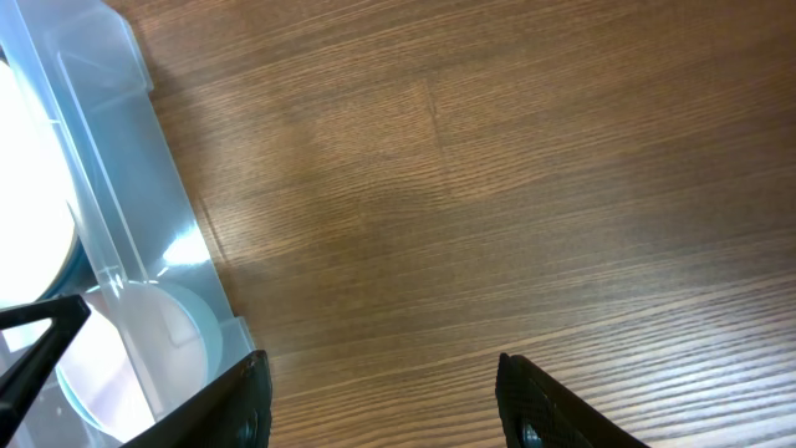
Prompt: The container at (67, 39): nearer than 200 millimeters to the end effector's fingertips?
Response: No.

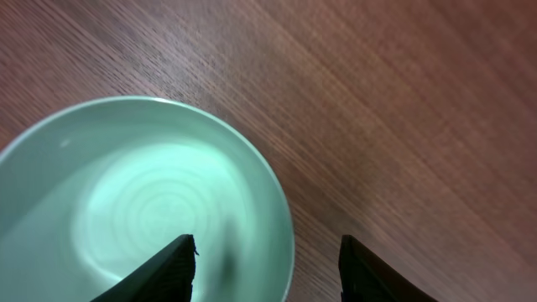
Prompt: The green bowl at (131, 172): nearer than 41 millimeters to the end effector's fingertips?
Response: No.

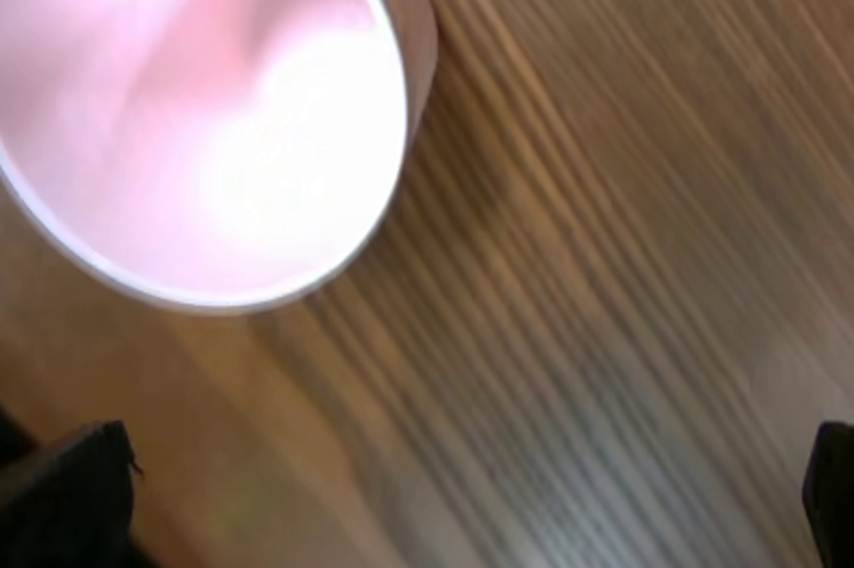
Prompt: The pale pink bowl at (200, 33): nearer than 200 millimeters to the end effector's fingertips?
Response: Yes.

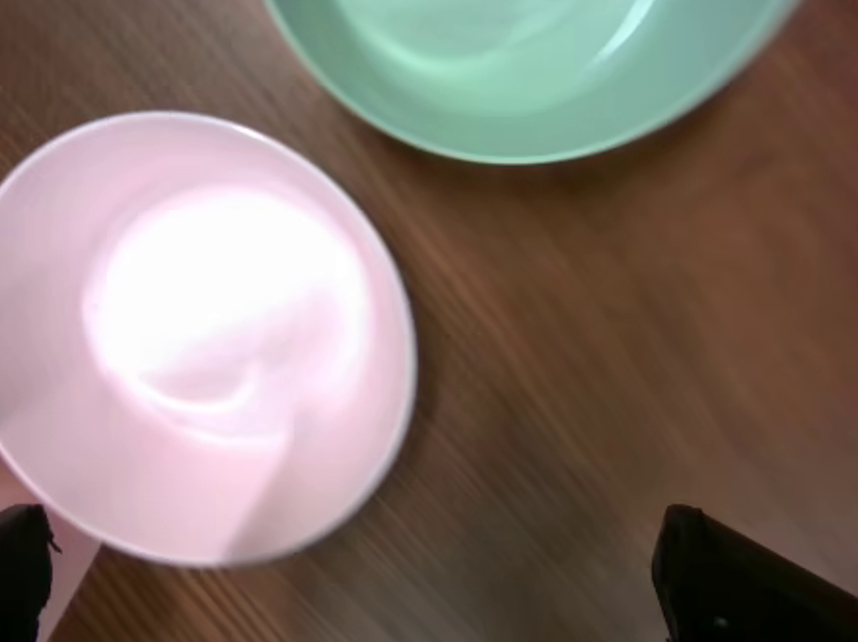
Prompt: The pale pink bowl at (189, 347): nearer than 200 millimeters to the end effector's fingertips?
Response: Yes.

